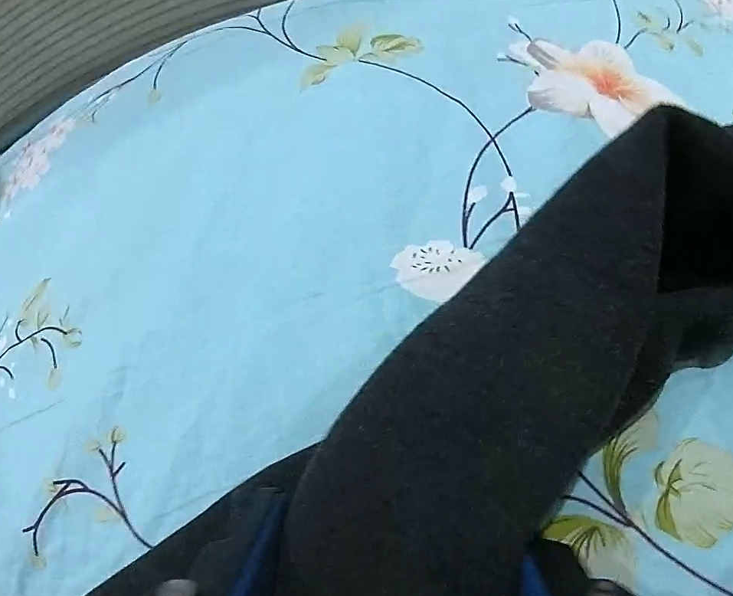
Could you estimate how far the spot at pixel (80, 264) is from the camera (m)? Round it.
0.21 metres
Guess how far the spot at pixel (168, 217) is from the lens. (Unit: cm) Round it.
21 centimetres
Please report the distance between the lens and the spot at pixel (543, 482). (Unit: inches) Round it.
4 inches
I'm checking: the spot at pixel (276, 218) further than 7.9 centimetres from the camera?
Yep
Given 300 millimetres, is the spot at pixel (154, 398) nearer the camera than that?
Yep
